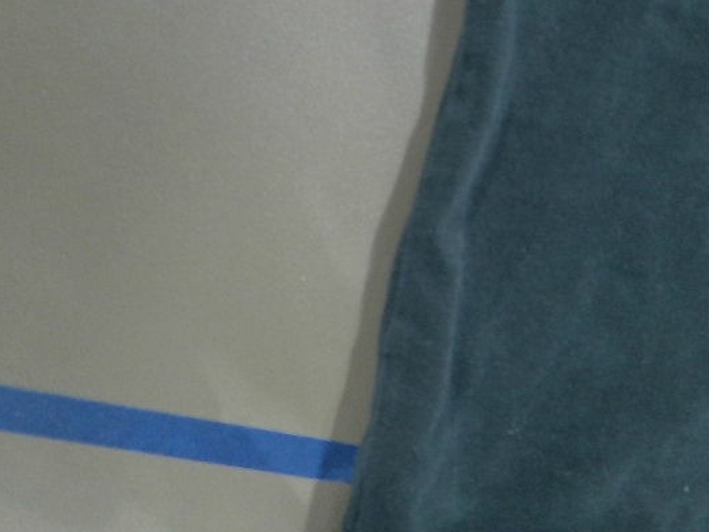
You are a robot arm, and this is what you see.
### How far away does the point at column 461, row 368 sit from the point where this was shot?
15.3cm

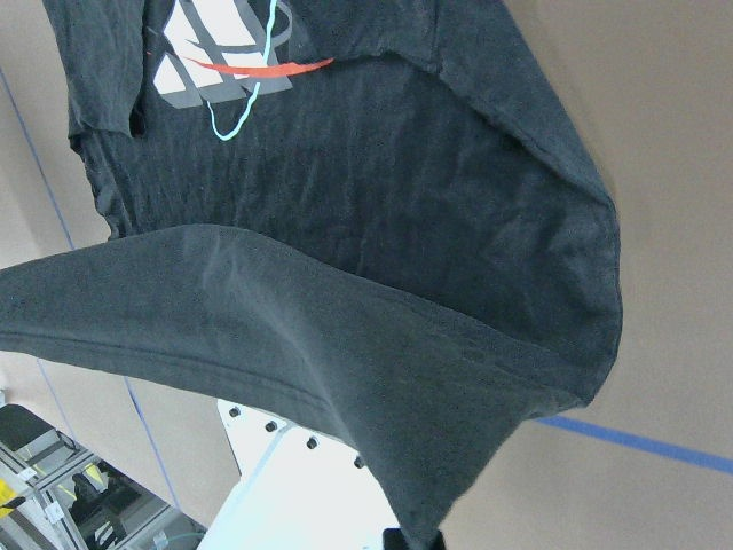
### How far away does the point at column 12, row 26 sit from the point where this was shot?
57.6cm

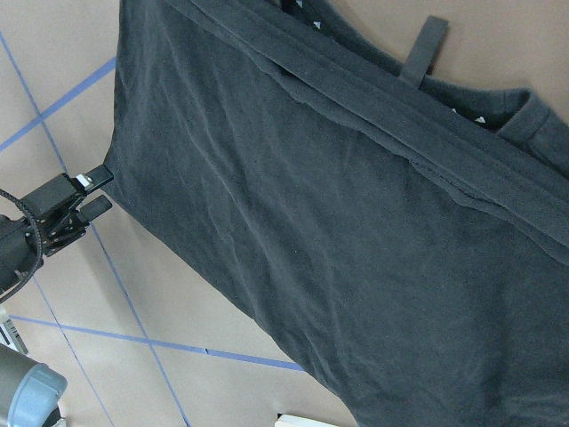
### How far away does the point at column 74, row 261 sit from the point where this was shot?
75.1cm

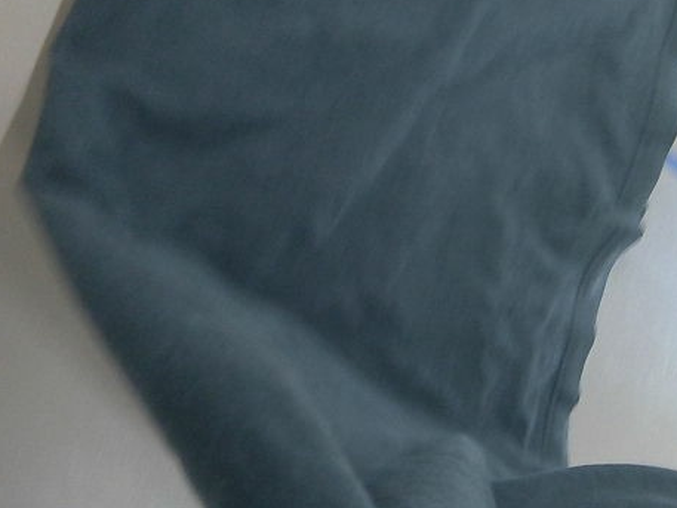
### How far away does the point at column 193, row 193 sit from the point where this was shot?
29.4cm

